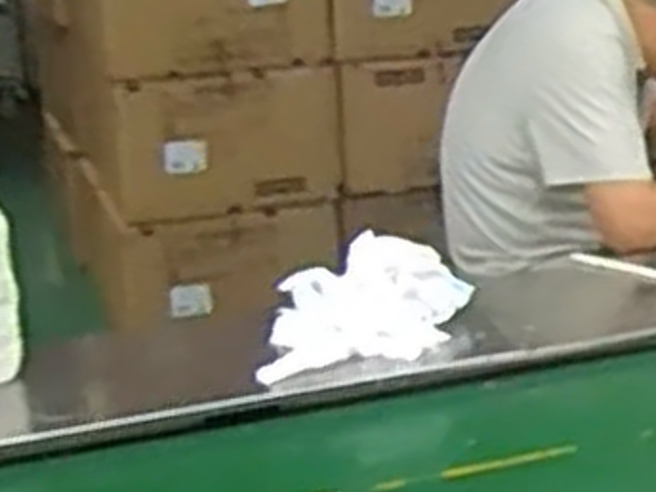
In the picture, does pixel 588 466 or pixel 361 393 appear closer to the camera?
pixel 588 466

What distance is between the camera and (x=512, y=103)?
180.7 centimetres

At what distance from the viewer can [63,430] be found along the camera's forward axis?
1.279 metres

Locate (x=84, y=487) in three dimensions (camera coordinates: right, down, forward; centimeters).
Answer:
(-20.1, 20.3, 123.0)

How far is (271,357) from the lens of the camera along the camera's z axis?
139.4cm

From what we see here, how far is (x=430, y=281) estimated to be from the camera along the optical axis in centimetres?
145.4

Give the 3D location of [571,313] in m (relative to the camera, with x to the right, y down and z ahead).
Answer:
(0.294, 0.083, 1.686)

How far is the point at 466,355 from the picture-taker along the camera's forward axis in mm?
1435

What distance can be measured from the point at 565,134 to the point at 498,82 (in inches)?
4.67

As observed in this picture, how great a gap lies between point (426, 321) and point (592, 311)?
322mm

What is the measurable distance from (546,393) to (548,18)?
0.652 meters

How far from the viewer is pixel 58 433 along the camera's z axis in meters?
1.275

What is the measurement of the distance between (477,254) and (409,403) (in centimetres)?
65.5

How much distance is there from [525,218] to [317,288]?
0.542m

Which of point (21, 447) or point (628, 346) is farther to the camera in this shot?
point (628, 346)

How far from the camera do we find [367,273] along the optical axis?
4.739 feet

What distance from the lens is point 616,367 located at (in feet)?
4.595

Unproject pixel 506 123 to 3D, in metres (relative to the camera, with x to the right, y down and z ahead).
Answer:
(0.231, -0.160, 1.816)

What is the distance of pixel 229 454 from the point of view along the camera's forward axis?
4.119 feet

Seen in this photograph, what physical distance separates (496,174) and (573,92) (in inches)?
5.85
